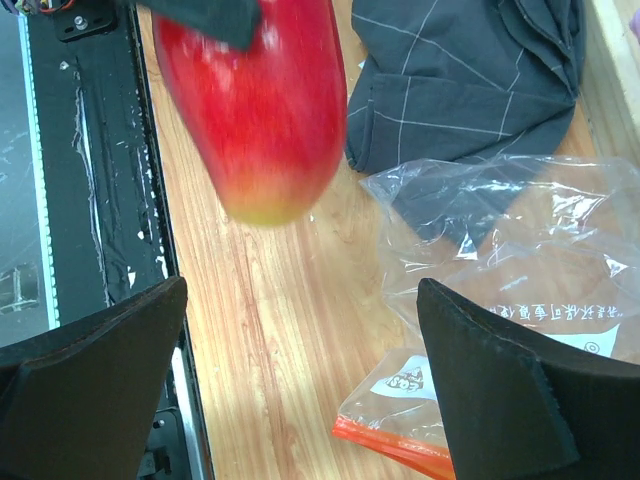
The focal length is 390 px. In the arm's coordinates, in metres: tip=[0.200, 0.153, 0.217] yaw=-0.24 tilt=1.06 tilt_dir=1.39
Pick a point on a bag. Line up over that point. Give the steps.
Bag: at (532, 237)
Spot straight below the gripper: (333, 302)
Gap right in the image ≈ 0.143 m
Gap up in the image ≈ 0.042 m
Image right, in the arm's axes = (cos(yaw), sin(yaw)) = (cos(-0.24), sin(-0.24)) = (0.971, -0.238)
Image up, in the arm's axes = (-sin(yaw), cos(yaw)) = (0.238, 0.971)
Move = gap right · image right + gap up · image up = 0.143 · (0.971, -0.238) + 0.042 · (0.238, 0.971) = (0.149, 0.007) m
New position = tip + move = (0.200, 0.153) + (0.149, 0.007) = (0.349, 0.160) m
Distance to move = √(0.149² + 0.007²) = 0.149 m
Lined up before the move (within 0.02 m)? 0.149 ≥ 0.02, so no
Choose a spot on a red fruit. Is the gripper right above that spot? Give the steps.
Red fruit: at (263, 110)
Spot straight below the gripper: (333, 302)
Gap right in the image ≈ -0.007 m
Gap up in the image ≈ 0.053 m
Image right, in the arm's axes = (cos(yaw), sin(yaw)) = (cos(-0.24), sin(-0.24)) = (0.971, -0.238)
Image up, in the arm's axes = (-sin(yaw), cos(yaw)) = (0.238, 0.971)
Move = gap right · image right + gap up · image up = -0.007 · (0.971, -0.238) + 0.053 · (0.238, 0.971) = (0.006, 0.053) m
New position = tip + move = (0.200, 0.153) + (0.006, 0.053) = (0.206, 0.206) m
Distance to move = √(0.006² + 0.053²) = 0.053 m
Lined up (within 0.02 m)? 0.053 ≥ 0.02, so no
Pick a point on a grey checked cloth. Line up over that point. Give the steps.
Grey checked cloth: at (467, 80)
Spot straight below the gripper: (333, 302)
Gap right in the image ≈ 0.121 m
Gap up in the image ≈ 0.192 m
Image right, in the arm's axes = (cos(yaw), sin(yaw)) = (cos(-0.24), sin(-0.24)) = (0.971, -0.238)
Image up, in the arm's axes = (-sin(yaw), cos(yaw)) = (0.238, 0.971)
Move = gap right · image right + gap up · image up = 0.121 · (0.971, -0.238) + 0.192 · (0.238, 0.971) = (0.163, 0.158) m
New position = tip + move = (0.200, 0.153) + (0.163, 0.158) = (0.363, 0.311) m
Distance to move = √(0.163² + 0.158²) = 0.227 m
Lined up before the move (within 0.02 m)? 0.227 ≥ 0.02, so no
